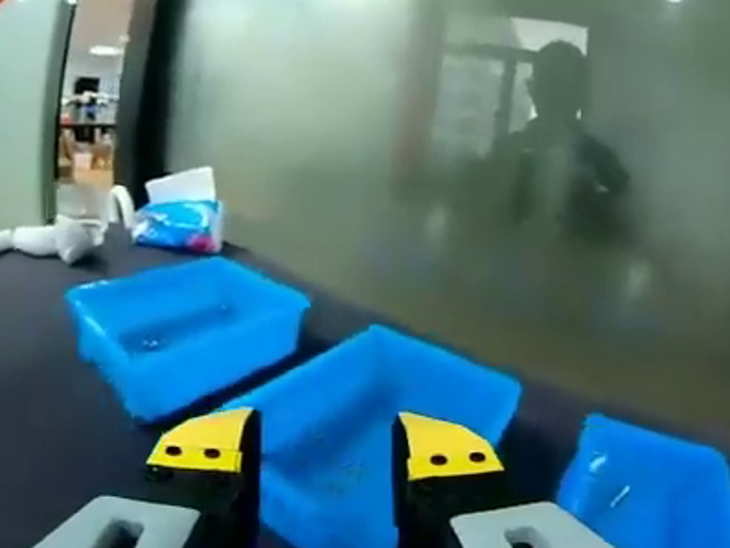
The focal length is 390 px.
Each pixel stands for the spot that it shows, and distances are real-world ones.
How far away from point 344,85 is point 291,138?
0.342 ft

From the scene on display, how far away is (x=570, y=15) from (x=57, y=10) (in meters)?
1.69

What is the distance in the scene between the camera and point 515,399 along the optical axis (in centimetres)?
22.7

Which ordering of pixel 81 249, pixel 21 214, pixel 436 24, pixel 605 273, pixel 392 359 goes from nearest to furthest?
pixel 392 359 < pixel 605 273 < pixel 436 24 < pixel 81 249 < pixel 21 214

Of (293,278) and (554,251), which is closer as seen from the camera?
(554,251)

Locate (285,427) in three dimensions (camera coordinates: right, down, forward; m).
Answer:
(-0.045, 0.093, 0.219)

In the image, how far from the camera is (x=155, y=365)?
0.20m

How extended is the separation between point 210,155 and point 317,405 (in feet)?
1.58

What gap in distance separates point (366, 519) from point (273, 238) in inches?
16.19

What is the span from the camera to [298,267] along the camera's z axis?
0.51 m

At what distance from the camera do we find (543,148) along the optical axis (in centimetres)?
31.8

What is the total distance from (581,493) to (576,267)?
22.0cm

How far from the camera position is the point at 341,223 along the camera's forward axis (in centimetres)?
46.0

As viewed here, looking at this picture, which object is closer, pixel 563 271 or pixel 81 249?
pixel 563 271

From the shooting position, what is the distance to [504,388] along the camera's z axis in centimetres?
24.0

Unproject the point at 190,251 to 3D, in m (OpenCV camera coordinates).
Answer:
(-0.234, -0.027, 0.486)

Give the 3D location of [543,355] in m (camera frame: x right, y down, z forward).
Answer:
(0.181, 0.086, 0.361)

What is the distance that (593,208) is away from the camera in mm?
307

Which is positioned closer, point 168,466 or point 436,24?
point 168,466

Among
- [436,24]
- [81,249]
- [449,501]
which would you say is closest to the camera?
[449,501]

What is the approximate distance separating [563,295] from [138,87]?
2.434 ft

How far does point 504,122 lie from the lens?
331mm

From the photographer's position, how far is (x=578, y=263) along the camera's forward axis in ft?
1.07
